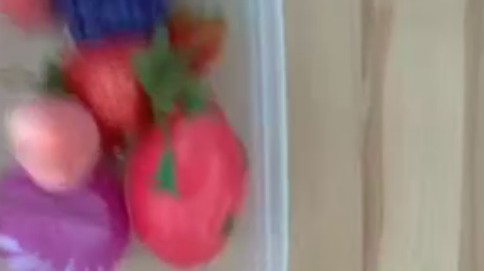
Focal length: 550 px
The pale pink ball at (53,134) measures 3.0 cm across.
In reality, the larger red fruit at (185,180) is 4.3 cm wide.
Measured from the camera, the pale pink ball at (53,134) is 17.4 cm away.
The scene depth at the larger red fruit at (185,180) is 19.2 cm.
